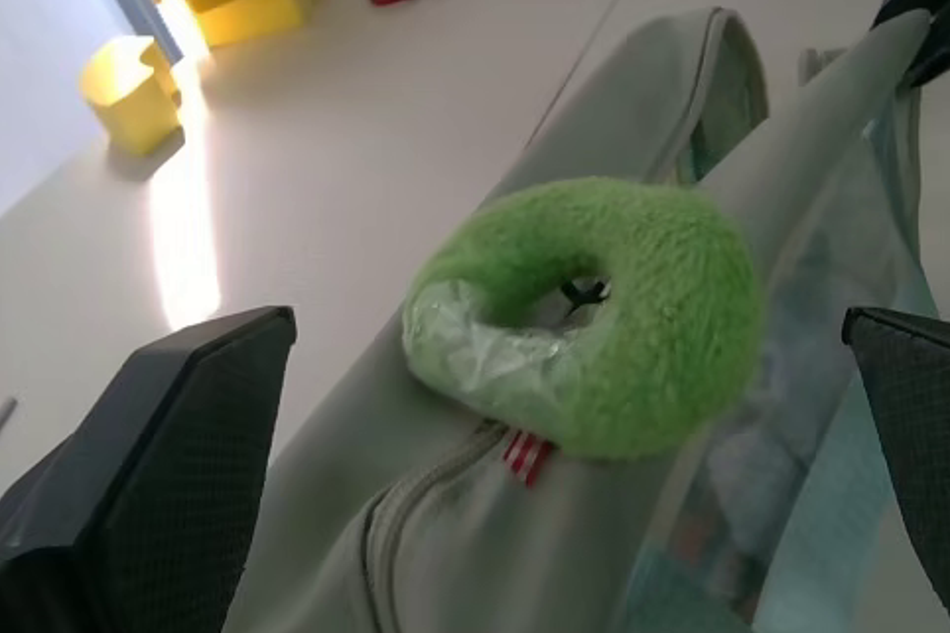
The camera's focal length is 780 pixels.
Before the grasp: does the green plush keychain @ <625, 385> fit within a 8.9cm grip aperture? yes
